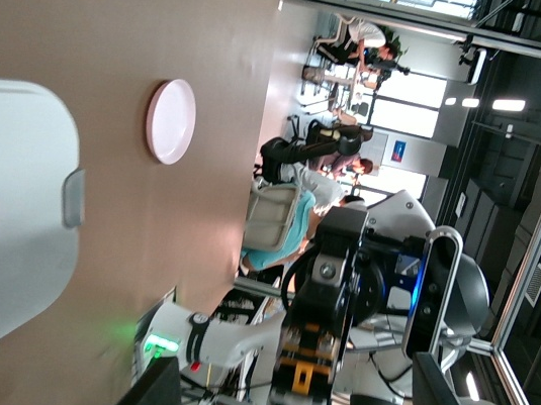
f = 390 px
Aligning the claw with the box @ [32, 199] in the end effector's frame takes 26 centimeters left and 6 centimeters up.
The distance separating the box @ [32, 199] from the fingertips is 34 centimeters.
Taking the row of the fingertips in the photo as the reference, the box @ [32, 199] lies above it.
